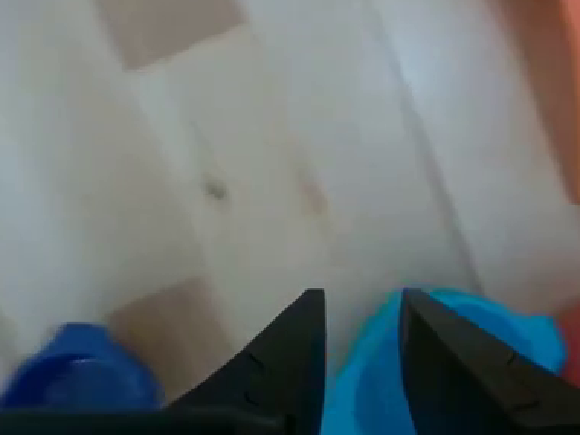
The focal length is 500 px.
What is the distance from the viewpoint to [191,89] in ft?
0.583

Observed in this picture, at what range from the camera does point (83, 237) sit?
182 mm

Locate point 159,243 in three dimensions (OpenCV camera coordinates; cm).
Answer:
(-4.7, 1.0, 18.3)

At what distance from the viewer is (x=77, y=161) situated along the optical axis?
18.0 cm

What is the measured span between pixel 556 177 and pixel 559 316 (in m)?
0.054

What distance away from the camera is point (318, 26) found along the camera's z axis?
0.576 feet

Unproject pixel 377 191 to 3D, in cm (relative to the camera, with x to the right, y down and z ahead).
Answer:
(3.2, -0.9, 18.1)

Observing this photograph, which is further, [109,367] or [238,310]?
[238,310]

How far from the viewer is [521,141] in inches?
7.06

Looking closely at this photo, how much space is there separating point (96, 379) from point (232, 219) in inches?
2.76

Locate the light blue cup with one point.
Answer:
[382,408]

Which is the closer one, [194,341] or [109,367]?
[109,367]

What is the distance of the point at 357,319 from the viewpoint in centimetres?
18.6

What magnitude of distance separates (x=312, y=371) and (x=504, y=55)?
0.492 feet

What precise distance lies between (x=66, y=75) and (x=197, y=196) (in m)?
0.061

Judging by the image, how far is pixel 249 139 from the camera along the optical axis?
17.9 cm

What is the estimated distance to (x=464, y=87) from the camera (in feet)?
0.583
